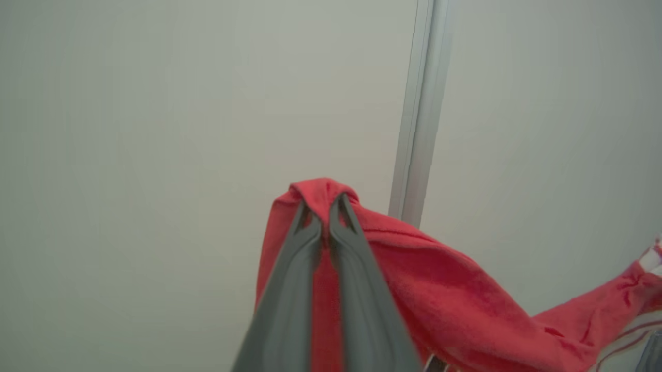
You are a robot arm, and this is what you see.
(1) How much extra depth does pixel (492, 217) have over pixel (146, 284)?
A. 0.121 m B. 0.055 m
Solution: A
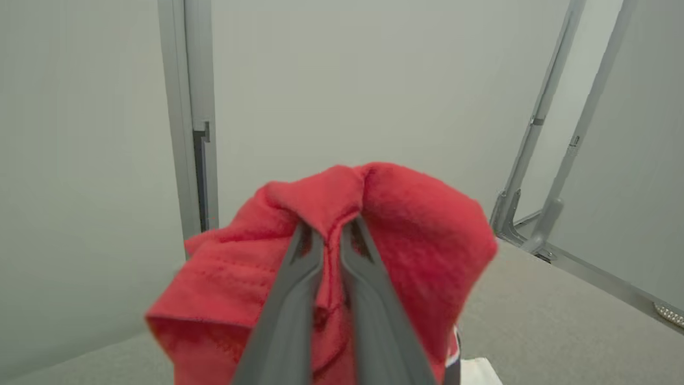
(2) How much extra depth does the grey metal post at pixel (183, 101) have over the grey fabric-covered bench at pixel (574, 359)?
A. 0.082 m B. 0.137 m
Solution: B
